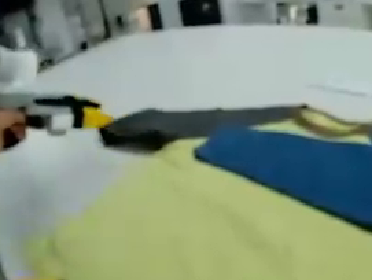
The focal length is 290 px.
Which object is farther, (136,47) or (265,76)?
(136,47)

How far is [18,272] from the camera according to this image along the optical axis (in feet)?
0.897

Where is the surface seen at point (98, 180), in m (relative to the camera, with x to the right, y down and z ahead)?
(-0.126, 0.056, 0.398)

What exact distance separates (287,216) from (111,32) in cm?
615.7

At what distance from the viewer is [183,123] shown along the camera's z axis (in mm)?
476

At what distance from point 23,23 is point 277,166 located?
19.788 feet

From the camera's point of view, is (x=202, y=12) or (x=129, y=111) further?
(x=202, y=12)

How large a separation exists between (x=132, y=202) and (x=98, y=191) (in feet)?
0.231

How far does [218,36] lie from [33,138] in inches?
31.86

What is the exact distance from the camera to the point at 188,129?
449 mm

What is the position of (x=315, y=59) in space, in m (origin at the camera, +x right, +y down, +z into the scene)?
(0.314, -0.204, 0.647)

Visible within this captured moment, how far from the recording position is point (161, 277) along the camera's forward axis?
0.764ft

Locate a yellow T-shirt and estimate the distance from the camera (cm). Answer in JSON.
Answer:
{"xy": [241, 279], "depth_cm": 21.3}

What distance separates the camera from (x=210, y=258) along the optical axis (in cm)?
23.9

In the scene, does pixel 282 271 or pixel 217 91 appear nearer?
pixel 282 271

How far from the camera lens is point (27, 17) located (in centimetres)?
476.2

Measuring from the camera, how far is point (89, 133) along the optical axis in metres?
0.550

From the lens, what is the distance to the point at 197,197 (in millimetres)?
315
